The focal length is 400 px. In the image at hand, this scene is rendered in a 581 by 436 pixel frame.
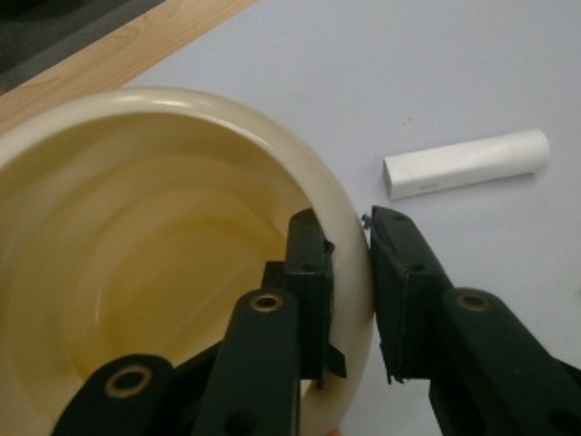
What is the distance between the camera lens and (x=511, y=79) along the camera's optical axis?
262 mm

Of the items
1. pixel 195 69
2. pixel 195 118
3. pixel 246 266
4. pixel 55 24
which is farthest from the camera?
pixel 55 24

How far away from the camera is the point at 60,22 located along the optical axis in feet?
4.469

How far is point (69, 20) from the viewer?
1363 millimetres

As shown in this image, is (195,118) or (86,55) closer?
(195,118)

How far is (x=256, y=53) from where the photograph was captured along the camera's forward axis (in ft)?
0.992

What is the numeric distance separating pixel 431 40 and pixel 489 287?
0.189 metres

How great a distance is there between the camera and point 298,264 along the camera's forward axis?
78mm

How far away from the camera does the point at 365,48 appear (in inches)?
11.46

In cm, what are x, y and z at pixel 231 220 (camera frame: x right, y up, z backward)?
(-2.2, -0.1, -14.7)

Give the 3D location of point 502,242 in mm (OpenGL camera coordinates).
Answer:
(116, -14, -211)

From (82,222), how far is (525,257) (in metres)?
0.209

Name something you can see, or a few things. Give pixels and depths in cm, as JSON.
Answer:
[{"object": "cream bowl", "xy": [104, 264], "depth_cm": 14.2}, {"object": "short white tube", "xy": [467, 164], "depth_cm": 21.4}]

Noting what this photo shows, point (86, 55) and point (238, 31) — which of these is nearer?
point (238, 31)

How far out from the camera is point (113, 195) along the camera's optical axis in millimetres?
131

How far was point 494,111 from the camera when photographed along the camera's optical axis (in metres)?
0.251

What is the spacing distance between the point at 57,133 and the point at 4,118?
30.1 centimetres

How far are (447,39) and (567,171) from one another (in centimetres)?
13.0
